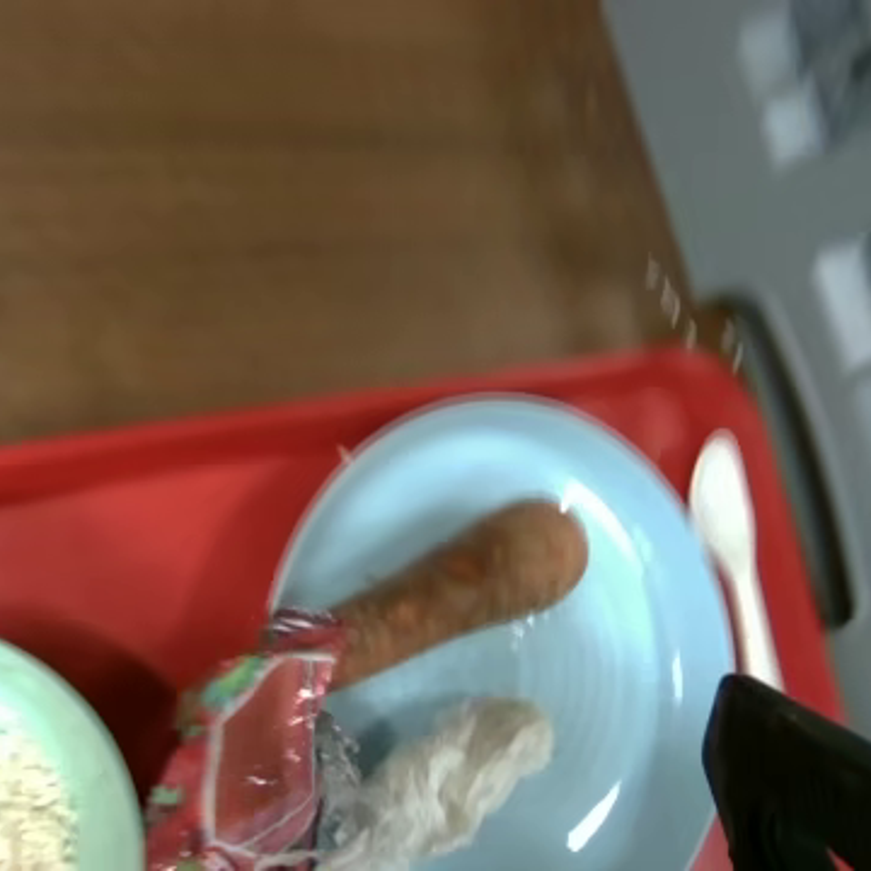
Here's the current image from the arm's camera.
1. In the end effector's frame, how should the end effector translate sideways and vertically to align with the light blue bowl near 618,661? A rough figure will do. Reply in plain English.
You'd move 4 in to the right and 5 in down.
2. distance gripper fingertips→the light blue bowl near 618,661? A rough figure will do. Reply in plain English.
My estimate: 9 in.
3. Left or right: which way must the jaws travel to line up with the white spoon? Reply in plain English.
Looks like right.
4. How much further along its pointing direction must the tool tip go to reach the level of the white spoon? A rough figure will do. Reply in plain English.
8 in ahead.
